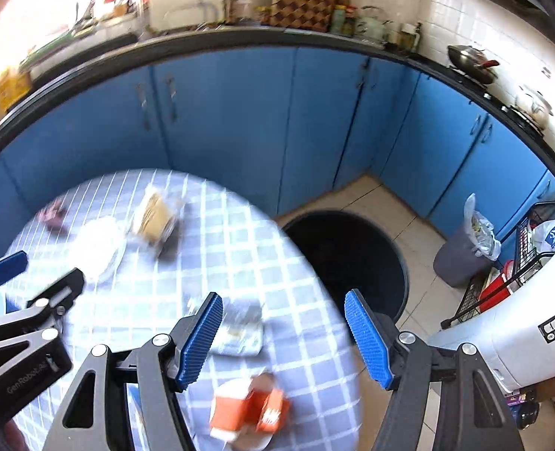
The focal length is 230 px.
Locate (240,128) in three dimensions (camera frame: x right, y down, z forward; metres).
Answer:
(-0.101, -0.261, 0.572)

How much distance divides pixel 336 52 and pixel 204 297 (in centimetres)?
74.6

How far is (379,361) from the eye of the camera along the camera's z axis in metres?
0.065

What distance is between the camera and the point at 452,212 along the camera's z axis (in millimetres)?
944

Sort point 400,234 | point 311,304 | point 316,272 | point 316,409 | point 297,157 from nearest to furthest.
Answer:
point 316,409 < point 311,304 < point 316,272 < point 297,157 < point 400,234

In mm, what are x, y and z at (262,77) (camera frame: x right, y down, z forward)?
(-40, -376, 494)

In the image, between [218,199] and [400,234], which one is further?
[400,234]

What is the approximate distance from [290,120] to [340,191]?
65.2cm

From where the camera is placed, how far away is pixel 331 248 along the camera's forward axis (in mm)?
444

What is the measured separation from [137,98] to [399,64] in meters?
1.038

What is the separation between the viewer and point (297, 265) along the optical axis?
232 millimetres

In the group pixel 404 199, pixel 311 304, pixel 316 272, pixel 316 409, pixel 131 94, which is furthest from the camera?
pixel 404 199

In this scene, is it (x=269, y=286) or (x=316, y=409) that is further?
(x=269, y=286)

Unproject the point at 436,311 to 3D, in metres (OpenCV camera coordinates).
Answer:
(0.724, 0.384, 0.807)

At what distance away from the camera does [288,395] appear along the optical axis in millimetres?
151

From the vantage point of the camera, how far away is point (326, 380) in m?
0.160

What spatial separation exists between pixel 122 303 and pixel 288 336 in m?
0.169

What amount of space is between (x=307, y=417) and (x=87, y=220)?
354mm

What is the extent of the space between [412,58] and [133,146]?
1573 millimetres

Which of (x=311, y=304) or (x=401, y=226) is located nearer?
(x=311, y=304)

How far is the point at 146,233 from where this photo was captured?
8.01 inches

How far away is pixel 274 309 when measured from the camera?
201 mm

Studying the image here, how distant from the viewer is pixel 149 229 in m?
0.206
